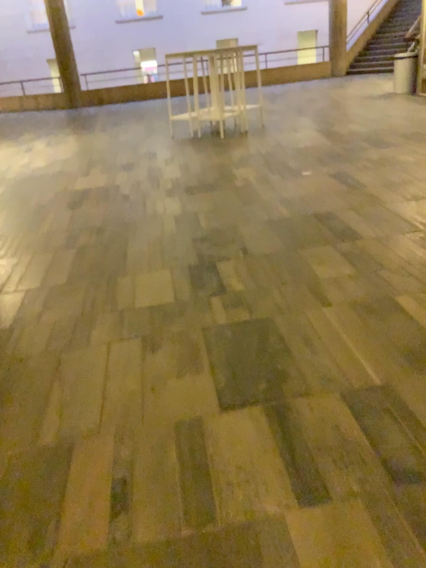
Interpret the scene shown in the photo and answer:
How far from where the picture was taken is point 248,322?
2.29 m

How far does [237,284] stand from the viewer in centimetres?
266

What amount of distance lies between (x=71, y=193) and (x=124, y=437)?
3649 millimetres

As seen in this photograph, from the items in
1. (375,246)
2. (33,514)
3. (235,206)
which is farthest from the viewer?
(235,206)

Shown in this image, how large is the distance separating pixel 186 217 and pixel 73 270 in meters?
1.12

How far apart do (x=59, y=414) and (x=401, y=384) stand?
129 centimetres

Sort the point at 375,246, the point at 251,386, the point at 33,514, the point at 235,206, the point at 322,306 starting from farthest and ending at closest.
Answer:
the point at 235,206, the point at 375,246, the point at 322,306, the point at 251,386, the point at 33,514

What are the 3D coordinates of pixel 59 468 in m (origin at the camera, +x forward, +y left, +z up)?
(1.57, 0.50, -0.63)

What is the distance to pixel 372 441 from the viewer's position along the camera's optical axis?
1530mm

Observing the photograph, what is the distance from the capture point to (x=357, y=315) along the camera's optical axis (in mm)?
2230

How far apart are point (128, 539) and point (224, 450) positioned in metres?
0.40

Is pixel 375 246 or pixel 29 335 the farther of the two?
pixel 375 246

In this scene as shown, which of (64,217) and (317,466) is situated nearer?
(317,466)

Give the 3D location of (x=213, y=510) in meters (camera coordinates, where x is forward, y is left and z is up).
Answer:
(1.36, 0.00, -0.66)

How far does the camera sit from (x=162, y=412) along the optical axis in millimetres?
1761

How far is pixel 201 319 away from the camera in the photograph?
236 centimetres

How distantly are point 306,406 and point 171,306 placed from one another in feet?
3.35

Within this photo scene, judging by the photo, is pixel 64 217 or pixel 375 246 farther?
pixel 64 217

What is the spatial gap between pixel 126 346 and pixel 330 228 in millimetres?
1757

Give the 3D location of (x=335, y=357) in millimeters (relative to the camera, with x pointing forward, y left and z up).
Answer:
(1955, -505, -326)

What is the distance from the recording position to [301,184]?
14.3 feet

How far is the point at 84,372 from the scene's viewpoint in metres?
2.04

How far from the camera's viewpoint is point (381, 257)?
276cm
